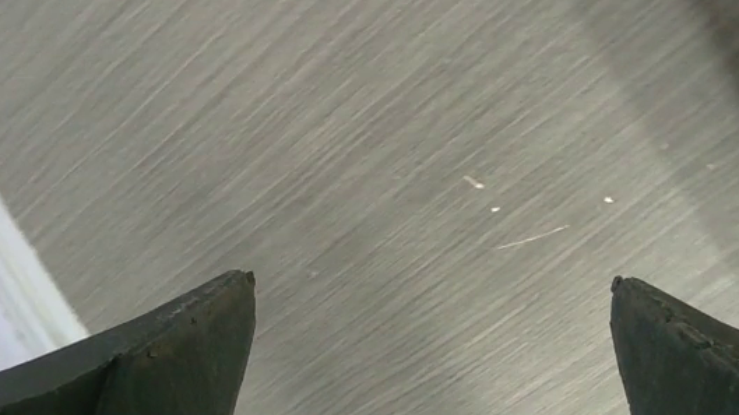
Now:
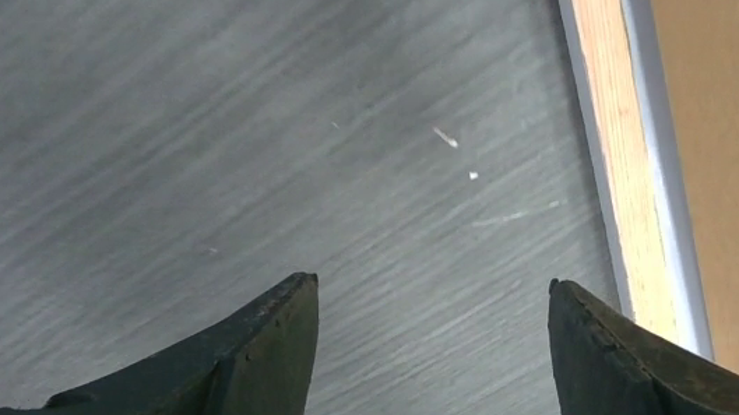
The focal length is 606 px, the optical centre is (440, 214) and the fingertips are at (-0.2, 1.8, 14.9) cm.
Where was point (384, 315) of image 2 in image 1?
[435, 324]
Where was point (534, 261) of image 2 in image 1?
[547, 277]
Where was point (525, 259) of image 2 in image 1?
[540, 275]
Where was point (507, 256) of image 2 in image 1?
[526, 273]
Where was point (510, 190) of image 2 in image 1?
[523, 219]
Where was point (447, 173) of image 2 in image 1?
[476, 209]
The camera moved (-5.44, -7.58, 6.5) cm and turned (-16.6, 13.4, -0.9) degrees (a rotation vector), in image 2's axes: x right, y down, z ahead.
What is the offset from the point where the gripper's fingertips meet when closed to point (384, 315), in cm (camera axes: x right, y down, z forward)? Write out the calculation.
Same point in image 1: (435, 324)
Lens distortion: small
With the camera's turn undone = (435, 324) rotated by (16.6, -13.4, 0.9) degrees = (290, 146)
Shift in y = 146 − 315 = -169 px
Pixels from centre = 146 − 214 = -68 px
Depth = (focal length × move down − pixels from centre × move ahead) ÷ shift = (606 × (-7.58) − (-68) × 6.5) ÷ (-169) = (-4593.48 − (-442)) ÷ (-169) = -4151.48 ÷ (-169) = 24.6 cm
Right of the camera = (x − centre x) × depth ÷ focal length = (384 − 440) × 24.6 ÷ 606 = -2.3 cm
Down from the camera = (y − centre y) × depth ÷ focal length = (315 − 214) × 24.6 ÷ 606 = 4.1 cm
From the fingertips = (right, down, depth) − fingertips = (-2.3, 4.1, 24.6) − (-0.2, 1.8, 14.9) = (-2.1, 2.3, 9.7) cm
Between the fingers? no
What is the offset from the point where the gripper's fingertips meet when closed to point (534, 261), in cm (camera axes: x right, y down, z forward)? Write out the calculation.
Same point in image 1: (547, 277)
Lens distortion: small
With the camera's turn undone = (547, 277) rotated by (16.6, -13.4, 0.9) degrees = (404, 100)
Shift in y = 100 − 261 = -161 px
Pixels from centre = 100 − 214 = -114 px
Depth = (focal length × move down − pixels from centre × move ahead) ÷ shift = (606 × (-7.58) − (-114) × 6.5) ÷ (-161) = (-4593.48 − (-741)) ÷ (-161) = -3852.48 ÷ (-161) = 23.9 cm
Right of the camera = (x − centre x) × depth ÷ focal length = (534 − 440) × 23.9 ÷ 606 = 3.7 cm
Down from the camera = (y − centre y) × depth ÷ focal length = (261 − 214) × 23.9 ÷ 606 = 1.9 cm
From the fingertips = (right, down, depth) − fingertips = (3.7, 1.9, 23.9) − (-0.2, 1.8, 14.9) = (3.9, 0.1, 9.0) cm
Between the fingers? no
